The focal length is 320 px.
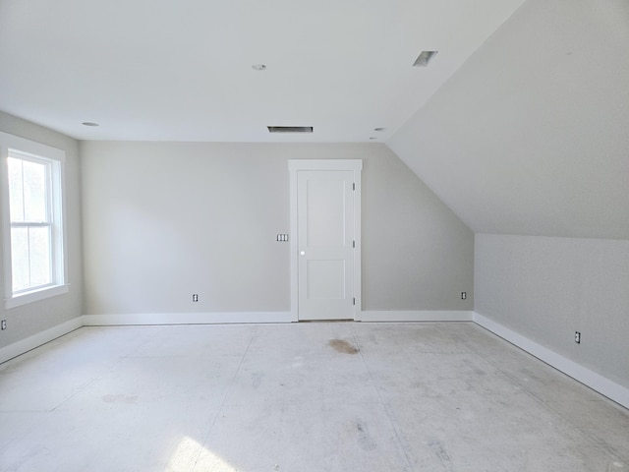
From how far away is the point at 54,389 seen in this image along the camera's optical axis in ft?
8.74

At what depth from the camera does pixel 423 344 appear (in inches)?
143

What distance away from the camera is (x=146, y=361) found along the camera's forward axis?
3246 mm

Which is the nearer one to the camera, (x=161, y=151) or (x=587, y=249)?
(x=587, y=249)

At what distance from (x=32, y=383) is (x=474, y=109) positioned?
169 inches

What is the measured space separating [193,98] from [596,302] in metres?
3.77

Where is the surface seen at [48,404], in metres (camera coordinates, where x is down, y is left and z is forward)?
(1.28, 2.02, 2.45)

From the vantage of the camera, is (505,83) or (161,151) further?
(161,151)

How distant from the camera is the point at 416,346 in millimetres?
3574

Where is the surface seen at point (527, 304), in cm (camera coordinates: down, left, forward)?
(73, -228, 345)

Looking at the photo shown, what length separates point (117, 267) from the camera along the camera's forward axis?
432cm

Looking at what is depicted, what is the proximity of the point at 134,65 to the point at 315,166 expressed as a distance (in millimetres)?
2497

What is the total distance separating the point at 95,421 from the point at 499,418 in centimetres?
282

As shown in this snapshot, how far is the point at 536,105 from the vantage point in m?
1.99

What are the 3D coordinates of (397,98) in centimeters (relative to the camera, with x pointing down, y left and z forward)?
(-120, -72, 282)

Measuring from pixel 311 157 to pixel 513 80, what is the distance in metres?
2.72

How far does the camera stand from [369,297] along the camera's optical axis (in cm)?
446

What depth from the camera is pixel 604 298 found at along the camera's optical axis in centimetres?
254

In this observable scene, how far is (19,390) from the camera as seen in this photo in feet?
8.64

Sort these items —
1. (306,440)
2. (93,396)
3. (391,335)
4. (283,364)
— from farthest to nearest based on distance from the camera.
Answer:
(391,335)
(283,364)
(93,396)
(306,440)

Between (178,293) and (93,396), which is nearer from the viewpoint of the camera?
(93,396)

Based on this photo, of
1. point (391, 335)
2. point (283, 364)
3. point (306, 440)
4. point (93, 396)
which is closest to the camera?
point (306, 440)

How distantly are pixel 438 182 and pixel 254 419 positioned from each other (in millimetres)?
3254
